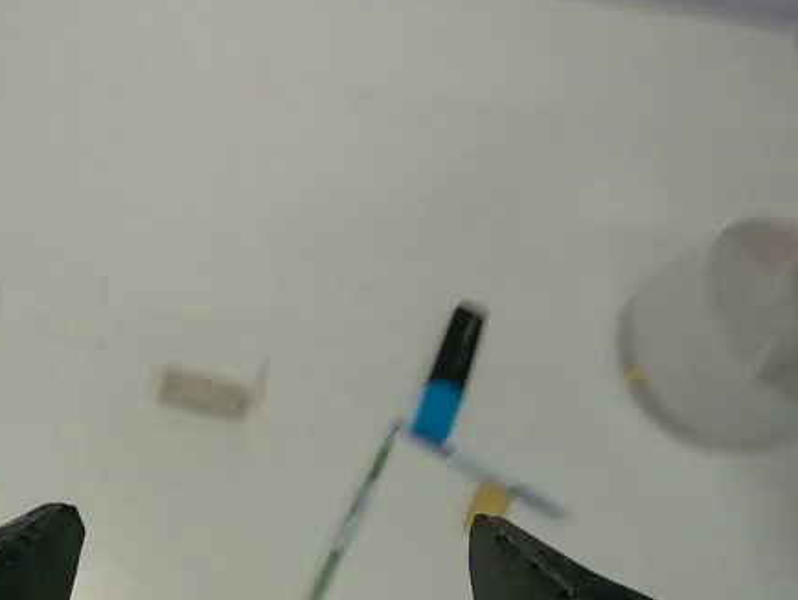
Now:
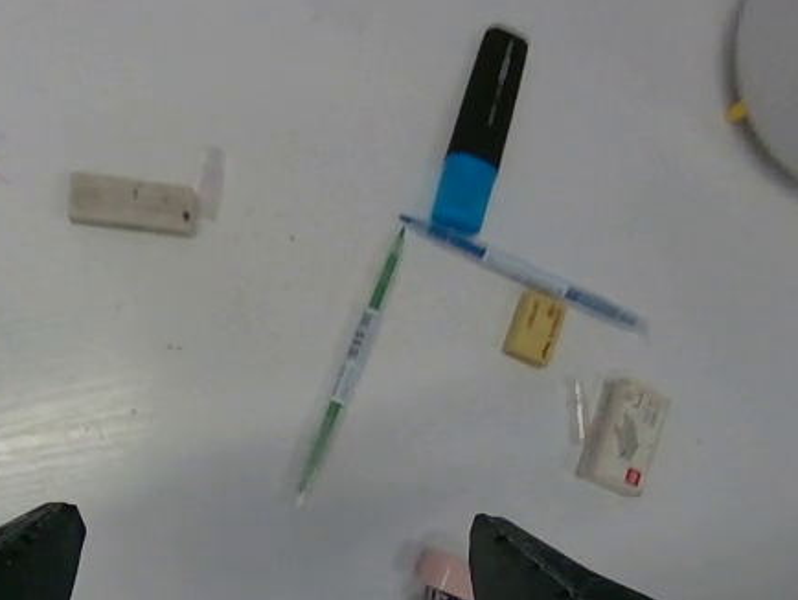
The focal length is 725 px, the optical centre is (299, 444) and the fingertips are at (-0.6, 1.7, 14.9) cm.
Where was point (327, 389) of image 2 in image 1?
[329, 542]
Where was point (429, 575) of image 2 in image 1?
out of view
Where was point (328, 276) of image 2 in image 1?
[336, 460]
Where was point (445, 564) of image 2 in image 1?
out of view
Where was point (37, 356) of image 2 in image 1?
[120, 494]
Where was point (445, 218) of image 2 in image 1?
[424, 426]
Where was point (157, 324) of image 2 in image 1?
[210, 481]
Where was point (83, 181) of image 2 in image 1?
[172, 373]
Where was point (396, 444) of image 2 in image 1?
[379, 589]
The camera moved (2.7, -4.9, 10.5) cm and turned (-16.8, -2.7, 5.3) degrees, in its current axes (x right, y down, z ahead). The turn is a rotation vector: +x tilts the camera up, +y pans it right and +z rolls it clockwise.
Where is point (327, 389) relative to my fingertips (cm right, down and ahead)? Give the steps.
Match in image 1: (329, 542)
Lens distortion: small
Corrected for the turn = (329, 542) rotated by (16.8, 2.7, -5.3) degrees = (363, 323)
Parallax in y = 323 - 389 = -66 px
Pixels from centre = 323 - 444 = -121 px
Depth = (focal length * move down - pixels from centre * move ahead) / parallax = (725 * (-4.9) - (-121) * 10.5) / (-66) = (-3552.5 - (-1270.5)) / (-66) = -2282 / (-66) = 34.6 cm
Right of the camera = (x - centre x) * depth / focal length = (327 - 299) * 34.6 / 725 = 1.3 cm
Down from the camera = (y - centre y) * depth / focal length = (389 - 444) * 34.6 / 725 = -2.6 cm
Offset = (right, down, depth) - fingertips = (1.3, -2.6, 34.6) - (-0.6, 1.7, 14.9) = (1.9, -4.3, 19.7) cm
Would the fingertips close on that exact spot? no
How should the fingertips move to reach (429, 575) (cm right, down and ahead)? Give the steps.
Match in image 1: out of view, so can't triangulate
Estimated depth ~ 34.1 cm
Right of the camera = (x - centre x) * depth / focal length = (429 - 299) * 34.1 / 725 = 6.1 cm
Down from the camera = (y - centre y) * depth / focal length = (575 - 444) * 34.1 / 725 = 6.2 cm
Offset = (right, down, depth) - fingertips = (6.1, 6.2, 34.1) - (-0.6, 1.7, 14.9) = (6.7, 4.5, 19.2) cm
Would the fingertips close on that exact spot? no
